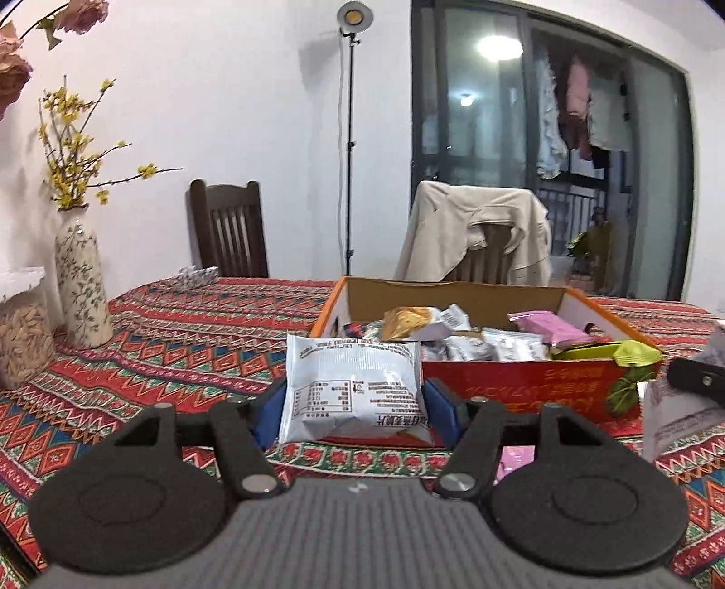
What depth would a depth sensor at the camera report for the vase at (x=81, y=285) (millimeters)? around 333 millimeters
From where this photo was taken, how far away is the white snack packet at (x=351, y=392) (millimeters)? around 139 millimeters
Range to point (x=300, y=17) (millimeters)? around 1341 millimeters
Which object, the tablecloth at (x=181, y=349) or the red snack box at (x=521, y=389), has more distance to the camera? the tablecloth
